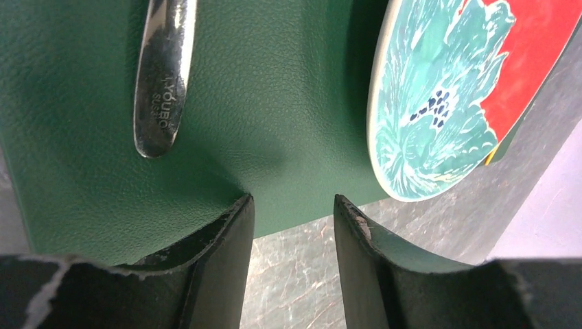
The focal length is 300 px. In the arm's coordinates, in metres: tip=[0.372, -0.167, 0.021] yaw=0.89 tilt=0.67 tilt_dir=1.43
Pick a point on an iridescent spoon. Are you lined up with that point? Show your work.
Iridescent spoon: at (168, 31)
Where the gripper would land if it went straight down: (277, 189)
Error right in the picture: about -0.042 m
Error up in the picture: about 0.083 m
Picture right, in the arm's axes = (cos(yaw), sin(yaw)) = (cos(0.89), sin(0.89)) = (0.629, 0.777)
Picture up, in the arm's axes = (-sin(yaw), cos(yaw)) = (-0.777, 0.629)
Move = error right * picture right + error up * picture up = -0.042 * (0.629, 0.777) + 0.083 * (-0.777, 0.629) = (-0.091, 0.020) m
Target = tip + move = (0.372, -0.167) + (-0.091, 0.020) = (0.281, -0.147) m
Length of the move = sqrt((-0.091)^2 + 0.020^2) = 0.093 m
Lined up (within 0.02 m)? 0.093 >= 0.02, so no
